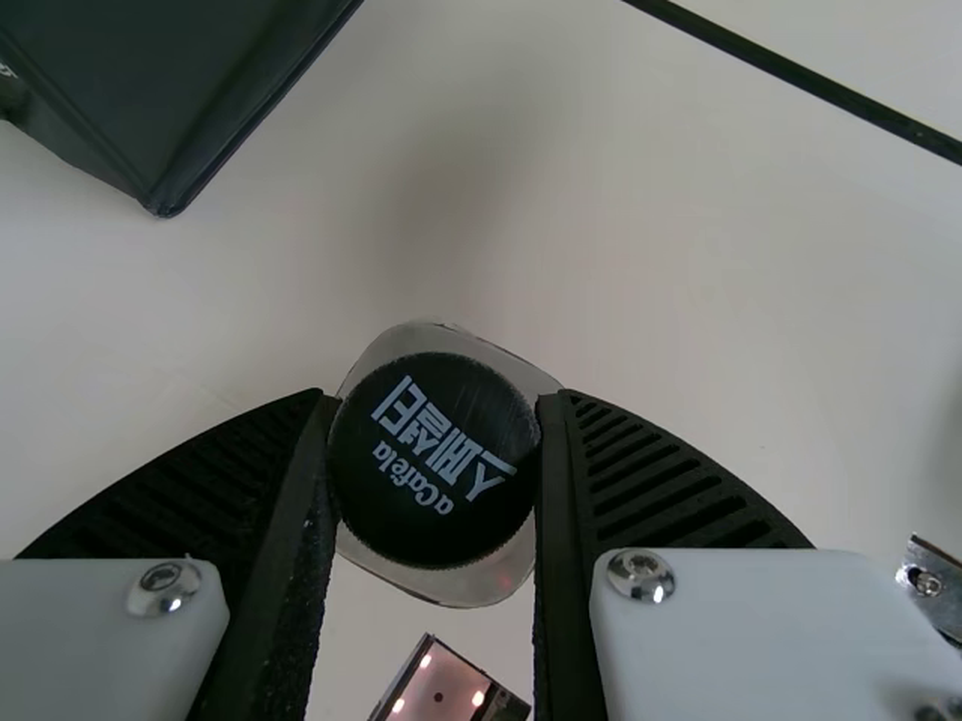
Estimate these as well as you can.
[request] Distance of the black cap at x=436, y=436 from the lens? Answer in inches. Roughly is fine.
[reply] around 4 in
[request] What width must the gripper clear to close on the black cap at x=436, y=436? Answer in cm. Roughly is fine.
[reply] around 4 cm
